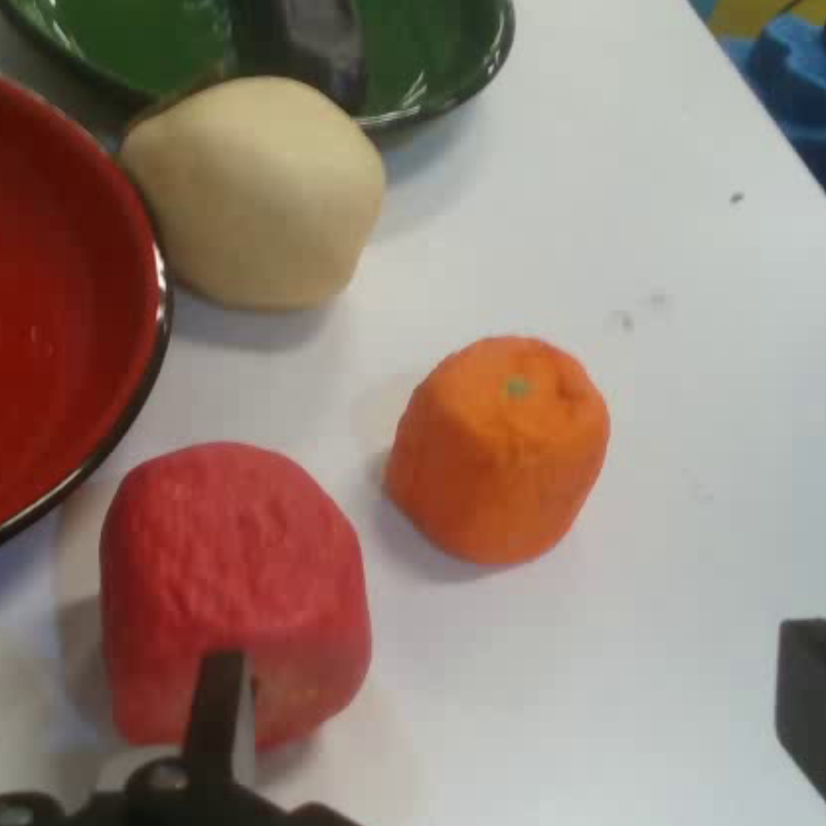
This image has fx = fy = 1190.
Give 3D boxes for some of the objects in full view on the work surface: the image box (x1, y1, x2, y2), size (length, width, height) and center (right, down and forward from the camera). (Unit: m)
red apple: [101, 443, 372, 749]; [0.060, 0.060, 0.062]; [-0.048, 0.051, 0.292] m

